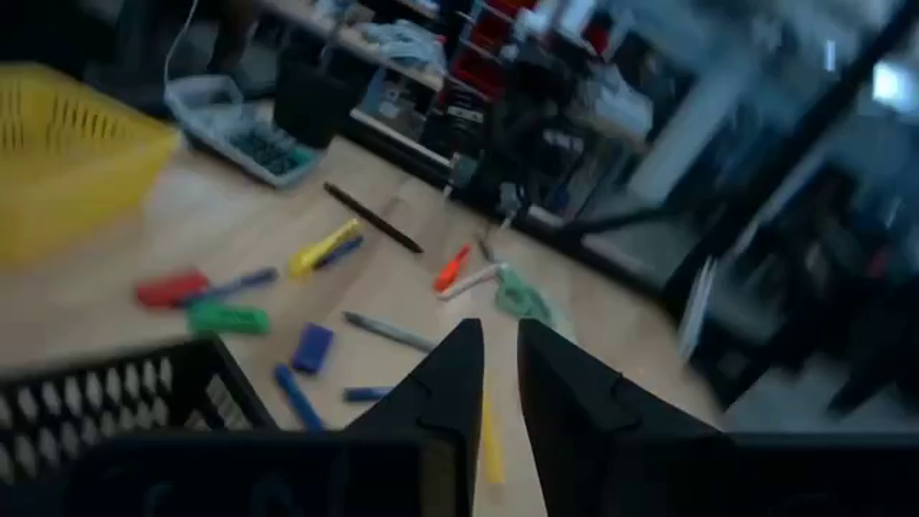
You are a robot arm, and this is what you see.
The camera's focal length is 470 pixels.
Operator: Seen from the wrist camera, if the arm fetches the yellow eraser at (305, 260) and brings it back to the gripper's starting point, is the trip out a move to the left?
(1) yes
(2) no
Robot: (1) yes
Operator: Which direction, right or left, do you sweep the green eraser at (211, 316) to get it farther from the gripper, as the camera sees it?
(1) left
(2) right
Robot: (1) left
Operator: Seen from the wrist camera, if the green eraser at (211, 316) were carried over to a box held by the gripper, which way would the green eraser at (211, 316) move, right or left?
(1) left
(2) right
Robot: (2) right
